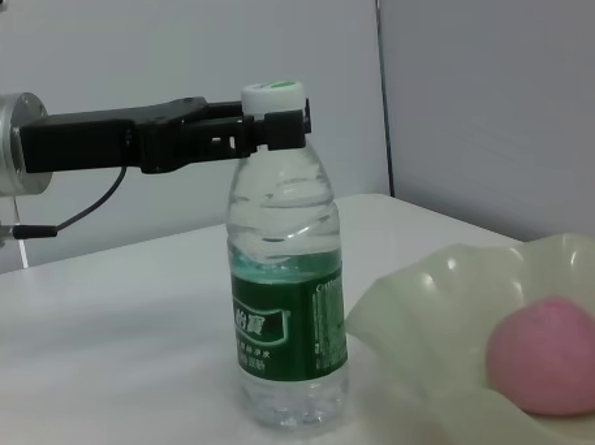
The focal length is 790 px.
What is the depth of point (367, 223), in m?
0.75
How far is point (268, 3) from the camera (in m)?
0.79
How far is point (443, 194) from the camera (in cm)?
78.8
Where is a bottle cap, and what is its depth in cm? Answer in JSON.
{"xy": [263, 99], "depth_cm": 38.8}
